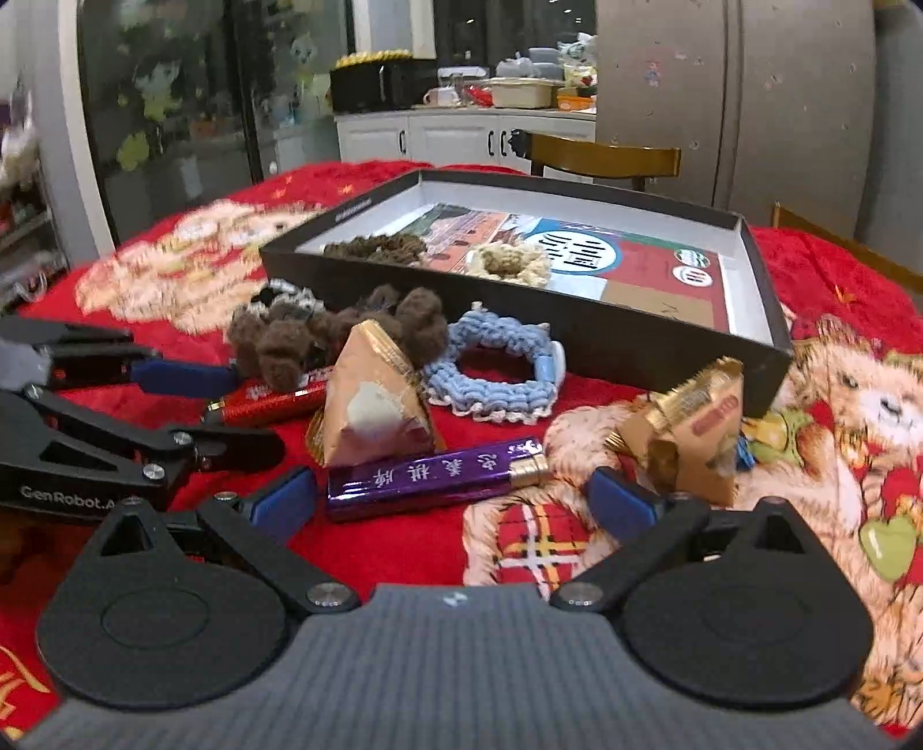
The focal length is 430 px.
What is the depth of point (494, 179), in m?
0.385
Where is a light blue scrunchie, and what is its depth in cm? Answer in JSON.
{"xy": [485, 399], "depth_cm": 18.2}
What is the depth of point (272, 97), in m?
1.685
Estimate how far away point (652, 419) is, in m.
0.128
